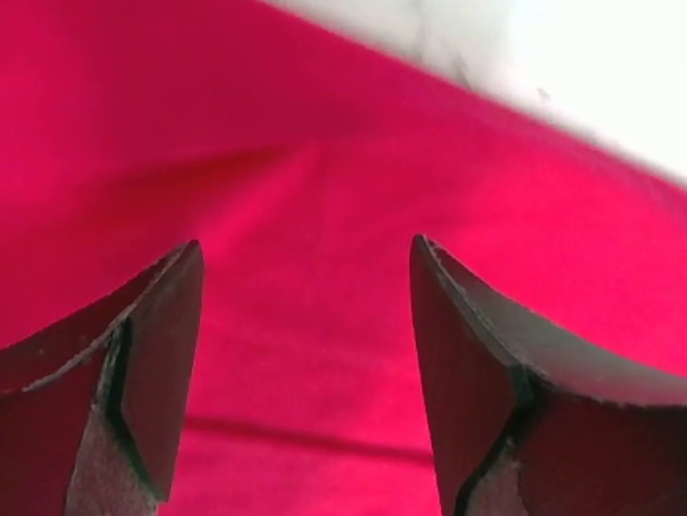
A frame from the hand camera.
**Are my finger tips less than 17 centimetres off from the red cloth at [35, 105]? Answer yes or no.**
yes

